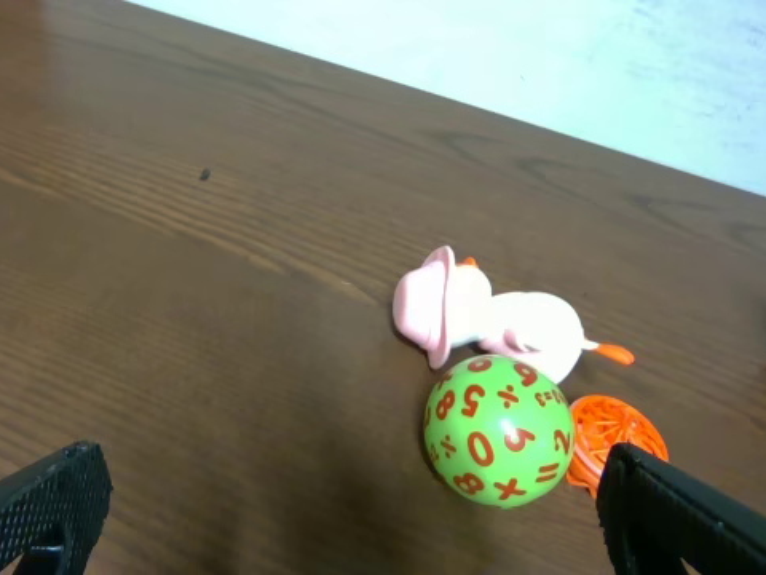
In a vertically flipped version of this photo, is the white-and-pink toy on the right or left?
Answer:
right
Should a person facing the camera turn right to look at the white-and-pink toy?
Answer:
no
